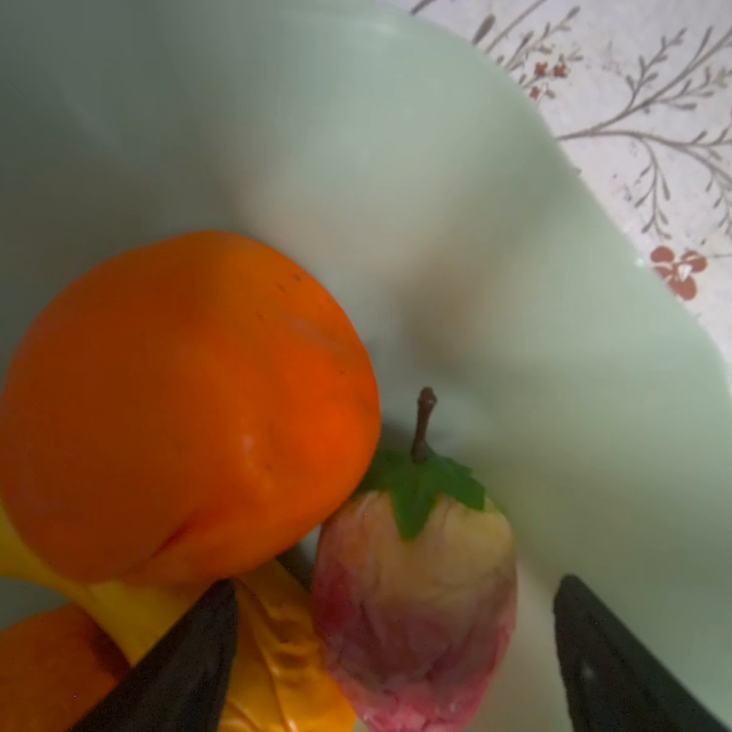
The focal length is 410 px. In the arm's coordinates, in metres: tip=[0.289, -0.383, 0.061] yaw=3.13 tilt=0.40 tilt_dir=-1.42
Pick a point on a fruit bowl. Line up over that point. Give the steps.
Fruit bowl: at (38, 135)
Where the gripper would land: (391, 603)
Offset right in the picture ≈ -0.071 m
Offset up in the picture ≈ 0.095 m
Picture right, in the arm's axes = (cos(yaw), sin(yaw)) = (cos(3.13), sin(3.13)) = (-1.000, 0.012)
Picture up, in the arm's axes = (-sin(yaw), cos(yaw)) = (-0.012, -1.000)
Move = offset right · picture right + offset up · picture up = -0.071 · (-1.000, 0.012) + 0.095 · (-0.012, -1.000) = (0.070, -0.096) m
Goal = tip + move = (0.289, -0.383) + (0.070, -0.096) = (0.359, -0.479) m
Distance to move = √(0.070² + (-0.096)²) = 0.119 m
Lined up before moving (within 0.02 m)? 0.119 ≥ 0.02, so no
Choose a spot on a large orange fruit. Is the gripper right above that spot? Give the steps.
Large orange fruit: at (185, 428)
Where the gripper would land: (391, 603)
Offset right in the picture ≈ -0.032 m
Offset up in the picture ≈ 0.044 m
Picture right, in the arm's axes = (cos(yaw), sin(yaw)) = (cos(3.13), sin(3.13)) = (-1.000, 0.012)
Picture up, in the arm's axes = (-sin(yaw), cos(yaw)) = (-0.012, -1.000)
Move = offset right · picture right + offset up · picture up = -0.032 · (-1.000, 0.012) + 0.044 · (-0.012, -1.000) = (0.031, -0.044) m
Goal = tip + move = (0.289, -0.383) + (0.031, -0.044) = (0.320, -0.427) m
Distance to move = √(0.031² + (-0.044)²) = 0.054 m
Lined up (within 0.02 m)? 0.054 ≥ 0.02, so no
